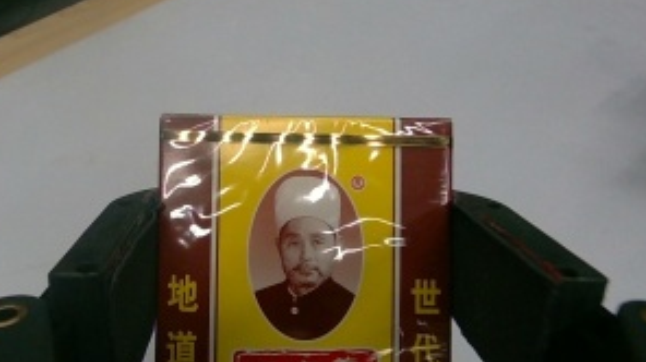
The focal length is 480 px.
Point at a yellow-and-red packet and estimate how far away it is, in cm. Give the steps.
Location: (304, 323)
Edge pixels: (160, 286), (448, 288)
Size in pixels = √((448 − 160)² + (288 − 286)²) = 288 px
True size ≈ 5.5 cm
Distance = focal length × true size / size in pixels = 480 × 5.5 / 288 = 9.2 cm
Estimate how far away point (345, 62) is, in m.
0.326
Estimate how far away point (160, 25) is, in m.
0.368
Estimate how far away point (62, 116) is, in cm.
30.9
